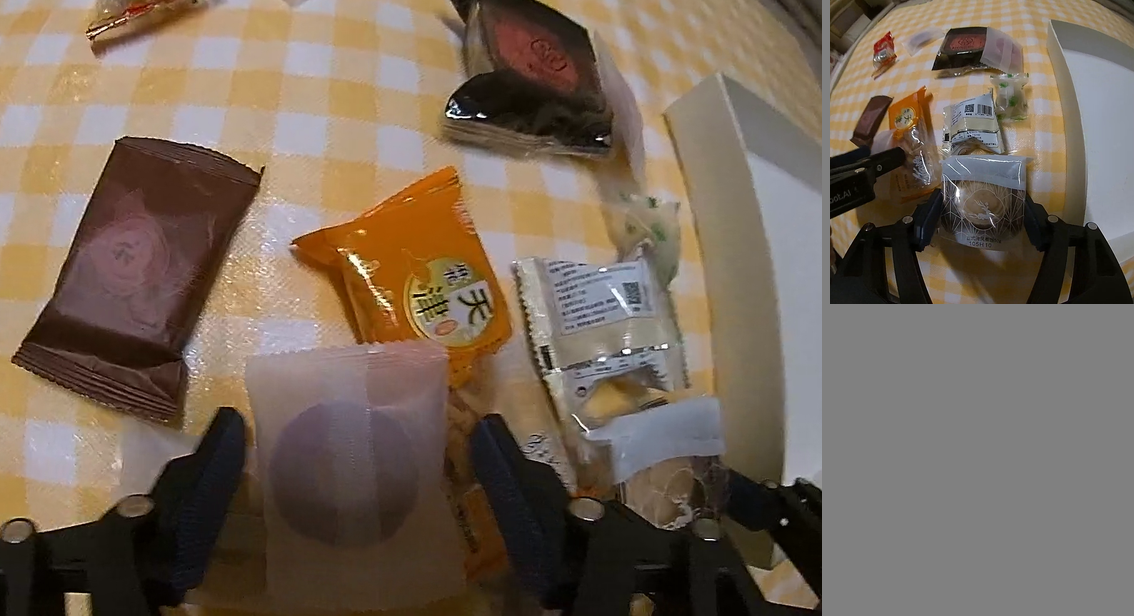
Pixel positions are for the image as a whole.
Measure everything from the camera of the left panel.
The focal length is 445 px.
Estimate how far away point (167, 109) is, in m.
0.13
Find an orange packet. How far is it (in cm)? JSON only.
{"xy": [414, 272], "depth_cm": 12.3}
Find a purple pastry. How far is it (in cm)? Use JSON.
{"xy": [349, 450], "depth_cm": 10.1}
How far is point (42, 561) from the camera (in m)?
0.05
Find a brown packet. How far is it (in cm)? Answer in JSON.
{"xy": [136, 279], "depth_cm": 11.2}
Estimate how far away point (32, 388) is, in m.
0.10
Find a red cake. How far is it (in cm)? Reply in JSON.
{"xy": [535, 79], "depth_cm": 13.5}
